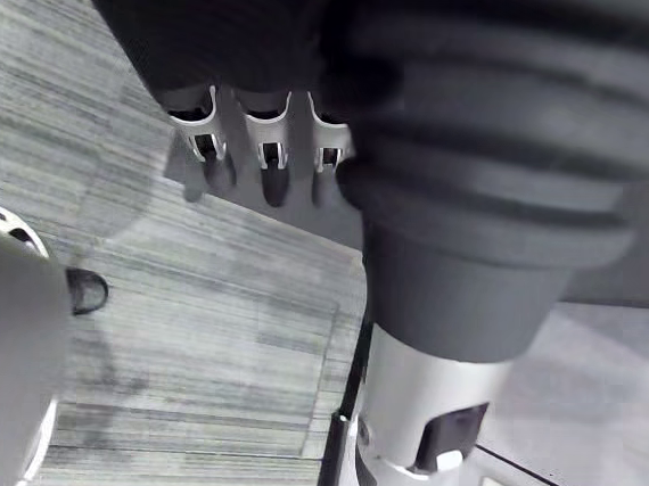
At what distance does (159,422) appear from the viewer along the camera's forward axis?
23.12 inches

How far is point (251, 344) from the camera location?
26.05 inches

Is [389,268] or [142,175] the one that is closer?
[389,268]

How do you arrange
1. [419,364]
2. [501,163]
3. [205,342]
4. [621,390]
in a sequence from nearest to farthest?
[501,163]
[419,364]
[621,390]
[205,342]

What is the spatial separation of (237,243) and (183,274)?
108 millimetres

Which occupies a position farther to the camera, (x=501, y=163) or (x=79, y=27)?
(x=79, y=27)

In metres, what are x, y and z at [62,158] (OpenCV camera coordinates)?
(-0.390, -0.125, 0.527)

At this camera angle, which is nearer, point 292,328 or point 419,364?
point 419,364

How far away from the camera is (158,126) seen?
581mm

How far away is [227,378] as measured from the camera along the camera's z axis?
640 mm

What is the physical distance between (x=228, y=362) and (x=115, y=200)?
1.107 ft

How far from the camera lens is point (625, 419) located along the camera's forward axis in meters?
0.339

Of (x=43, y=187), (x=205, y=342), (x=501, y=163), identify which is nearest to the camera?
(x=501, y=163)

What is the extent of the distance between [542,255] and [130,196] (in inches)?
24.48

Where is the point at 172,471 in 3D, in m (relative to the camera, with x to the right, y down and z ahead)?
(-0.264, 0.399, 0.598)

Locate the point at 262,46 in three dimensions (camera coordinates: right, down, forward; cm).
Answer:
(-1.1, -3.5, 6.3)

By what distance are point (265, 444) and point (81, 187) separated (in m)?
0.566

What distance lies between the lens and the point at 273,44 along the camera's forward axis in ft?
0.202

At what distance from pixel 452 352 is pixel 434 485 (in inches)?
2.38

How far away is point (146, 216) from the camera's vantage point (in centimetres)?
57.3

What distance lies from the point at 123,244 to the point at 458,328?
60.2 centimetres

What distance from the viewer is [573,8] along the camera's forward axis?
0.115 feet

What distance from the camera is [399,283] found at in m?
0.066
